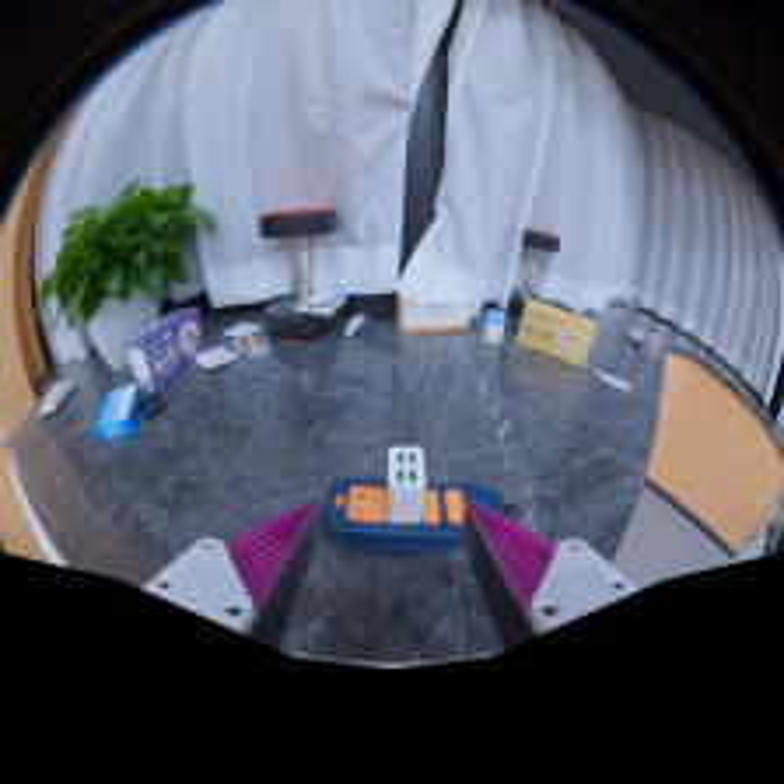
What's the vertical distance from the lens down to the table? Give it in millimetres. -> 269 millimetres
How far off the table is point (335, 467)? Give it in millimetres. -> 0 millimetres
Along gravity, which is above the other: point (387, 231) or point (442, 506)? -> point (387, 231)
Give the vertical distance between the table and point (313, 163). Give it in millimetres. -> 371 millimetres
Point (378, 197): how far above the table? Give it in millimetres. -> 291 millimetres
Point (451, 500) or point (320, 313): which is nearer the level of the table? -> point (451, 500)
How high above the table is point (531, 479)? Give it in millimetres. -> 0 millimetres
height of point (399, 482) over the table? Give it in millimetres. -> 86 millimetres
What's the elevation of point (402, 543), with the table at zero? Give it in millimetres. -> 19 millimetres
